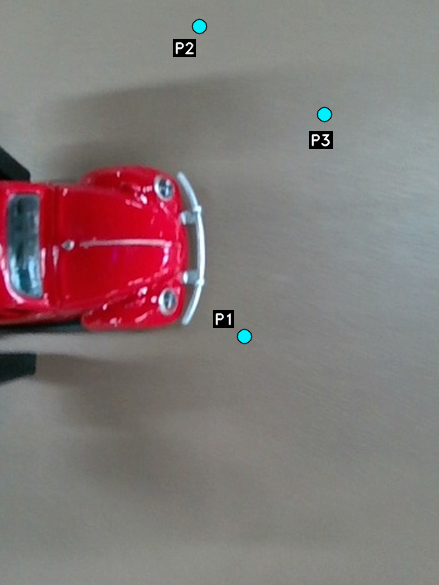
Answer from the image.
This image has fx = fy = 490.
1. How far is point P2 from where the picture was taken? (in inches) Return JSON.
{"answer_in": 5.8}
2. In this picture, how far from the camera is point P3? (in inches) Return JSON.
{"answer_in": 5.6}
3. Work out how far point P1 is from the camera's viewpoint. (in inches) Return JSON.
{"answer_in": 5.7}
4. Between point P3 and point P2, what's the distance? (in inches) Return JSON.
{"answer_in": 1.8}
